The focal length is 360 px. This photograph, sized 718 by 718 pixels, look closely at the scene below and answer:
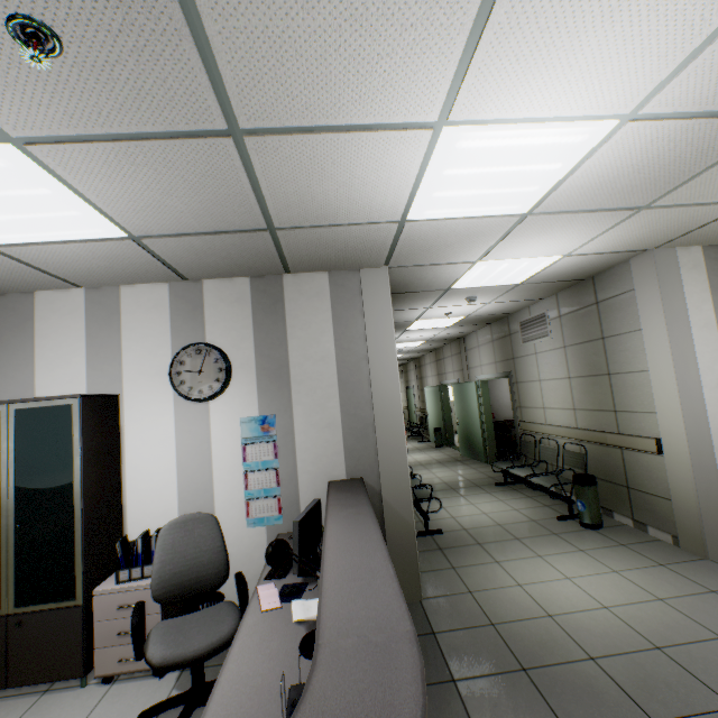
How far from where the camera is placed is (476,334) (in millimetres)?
8961

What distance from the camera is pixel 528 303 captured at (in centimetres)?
623

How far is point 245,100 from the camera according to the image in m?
1.53

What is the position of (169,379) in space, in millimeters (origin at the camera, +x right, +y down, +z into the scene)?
(-1815, 199, 3447)

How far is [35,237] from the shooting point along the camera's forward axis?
2.49 metres

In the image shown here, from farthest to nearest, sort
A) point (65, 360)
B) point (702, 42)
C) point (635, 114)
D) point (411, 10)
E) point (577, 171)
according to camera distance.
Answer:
point (65, 360) > point (577, 171) > point (635, 114) > point (702, 42) > point (411, 10)

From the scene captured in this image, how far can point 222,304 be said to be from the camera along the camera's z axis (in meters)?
3.62

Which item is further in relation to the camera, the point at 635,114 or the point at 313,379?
the point at 313,379

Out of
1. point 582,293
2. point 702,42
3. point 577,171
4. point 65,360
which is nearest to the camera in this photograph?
point 702,42

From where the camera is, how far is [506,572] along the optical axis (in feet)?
12.4

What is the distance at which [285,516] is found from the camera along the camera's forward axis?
3.45m

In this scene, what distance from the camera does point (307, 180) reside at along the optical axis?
213 centimetres

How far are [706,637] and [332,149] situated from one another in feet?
13.7

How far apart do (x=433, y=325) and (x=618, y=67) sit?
19.9ft

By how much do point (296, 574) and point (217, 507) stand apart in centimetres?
127

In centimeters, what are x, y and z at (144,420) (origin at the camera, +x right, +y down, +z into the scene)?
(-207, 59, 345)

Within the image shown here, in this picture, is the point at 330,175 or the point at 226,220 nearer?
the point at 330,175

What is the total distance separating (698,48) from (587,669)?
3545mm

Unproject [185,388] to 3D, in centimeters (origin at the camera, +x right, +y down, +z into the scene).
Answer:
(-167, 29, 345)

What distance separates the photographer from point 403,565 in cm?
344

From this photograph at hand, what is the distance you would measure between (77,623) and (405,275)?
4.20m

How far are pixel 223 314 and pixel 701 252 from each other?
5286mm

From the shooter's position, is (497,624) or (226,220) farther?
(497,624)
